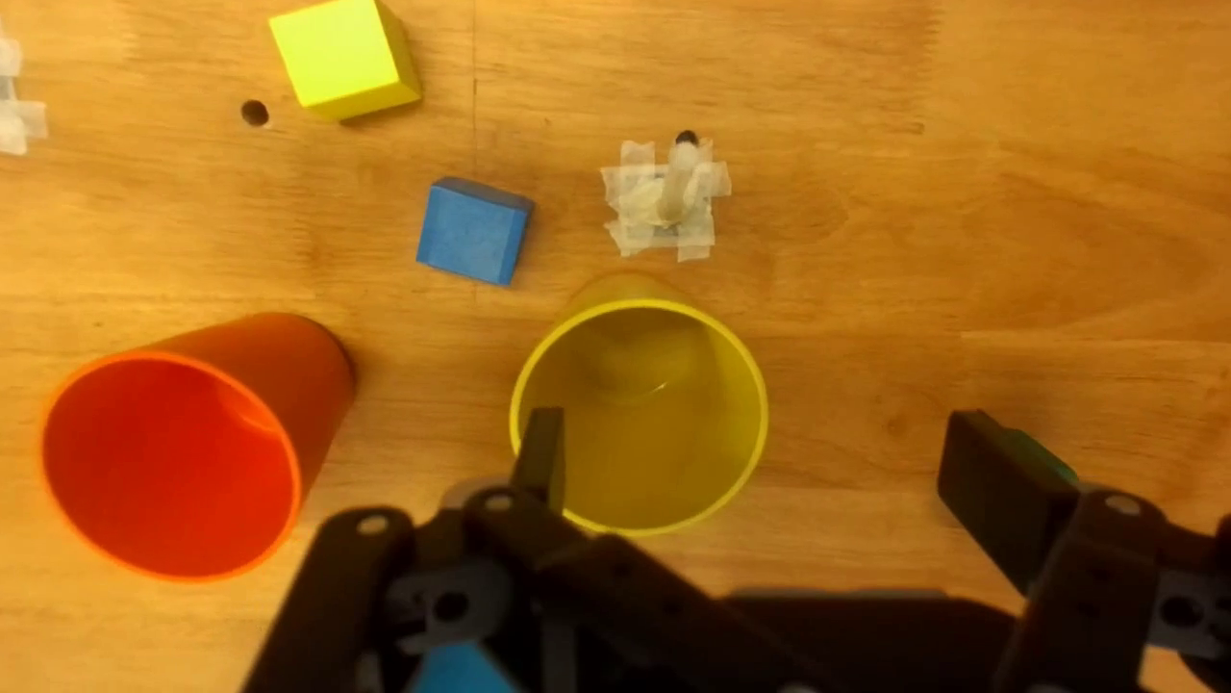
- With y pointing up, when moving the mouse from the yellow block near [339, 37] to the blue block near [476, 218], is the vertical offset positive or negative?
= negative
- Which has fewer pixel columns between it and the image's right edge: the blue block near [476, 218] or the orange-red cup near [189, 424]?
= the blue block
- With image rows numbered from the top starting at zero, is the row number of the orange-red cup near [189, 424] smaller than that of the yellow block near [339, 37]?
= no
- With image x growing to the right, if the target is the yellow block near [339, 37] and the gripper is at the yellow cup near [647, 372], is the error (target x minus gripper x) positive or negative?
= negative
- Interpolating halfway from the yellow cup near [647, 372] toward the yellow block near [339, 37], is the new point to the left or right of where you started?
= left
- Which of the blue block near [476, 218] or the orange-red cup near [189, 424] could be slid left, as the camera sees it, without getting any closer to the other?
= the orange-red cup
